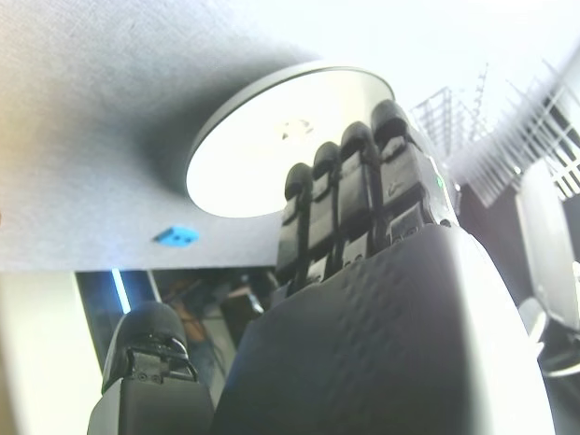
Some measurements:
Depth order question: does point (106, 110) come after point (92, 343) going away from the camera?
no
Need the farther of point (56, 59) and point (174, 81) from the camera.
point (174, 81)
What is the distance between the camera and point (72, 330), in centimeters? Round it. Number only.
50
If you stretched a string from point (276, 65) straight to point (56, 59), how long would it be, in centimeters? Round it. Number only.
12
